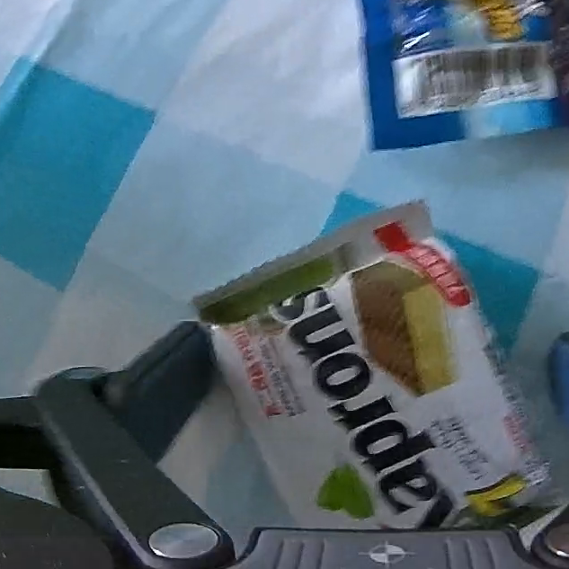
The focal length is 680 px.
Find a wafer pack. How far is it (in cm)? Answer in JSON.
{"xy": [354, 349], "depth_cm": 13.5}
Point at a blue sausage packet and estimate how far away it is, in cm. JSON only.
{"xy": [484, 20], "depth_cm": 16.8}
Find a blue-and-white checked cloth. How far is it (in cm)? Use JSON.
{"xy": [90, 97], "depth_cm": 17.7}
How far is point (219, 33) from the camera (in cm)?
18.5
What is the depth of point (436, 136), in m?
0.167
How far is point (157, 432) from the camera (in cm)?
11.3
